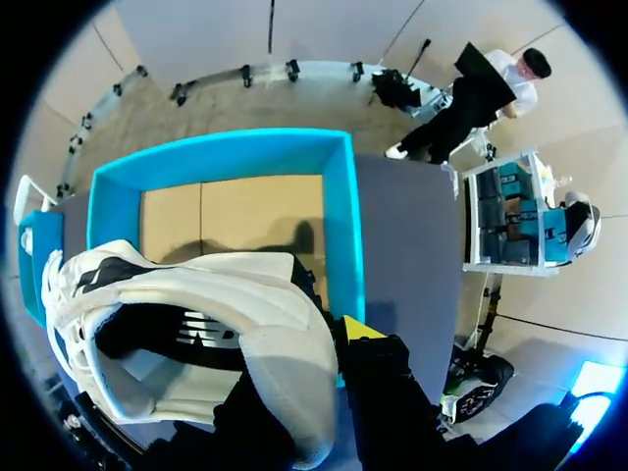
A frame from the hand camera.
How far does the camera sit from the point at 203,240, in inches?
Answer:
11.7
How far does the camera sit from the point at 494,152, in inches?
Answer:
57.5
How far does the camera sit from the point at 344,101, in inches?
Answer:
47.3
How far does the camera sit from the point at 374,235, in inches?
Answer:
14.6
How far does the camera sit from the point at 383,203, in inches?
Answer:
14.9
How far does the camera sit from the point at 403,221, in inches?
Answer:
15.2
